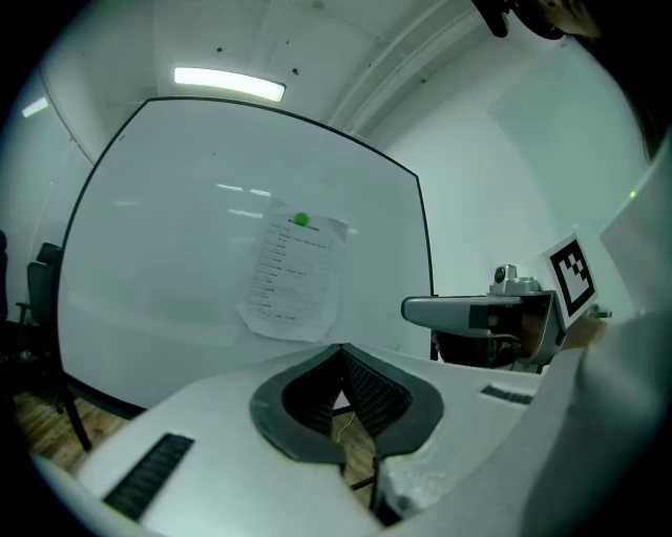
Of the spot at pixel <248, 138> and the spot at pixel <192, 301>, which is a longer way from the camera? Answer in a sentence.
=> Between the spot at pixel <248, 138> and the spot at pixel <192, 301>, the more distant from the lens is the spot at pixel <248, 138>.
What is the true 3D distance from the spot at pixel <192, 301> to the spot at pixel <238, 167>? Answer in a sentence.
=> Between the spot at pixel <192, 301> and the spot at pixel <238, 167>, the distance is 0.327 metres.
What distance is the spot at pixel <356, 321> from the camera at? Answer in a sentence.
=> From where the picture was taken, the spot at pixel <356, 321> is about 0.392 metres away.
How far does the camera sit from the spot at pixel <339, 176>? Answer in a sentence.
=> Measured from the camera, the spot at pixel <339, 176> is 0.452 metres away.
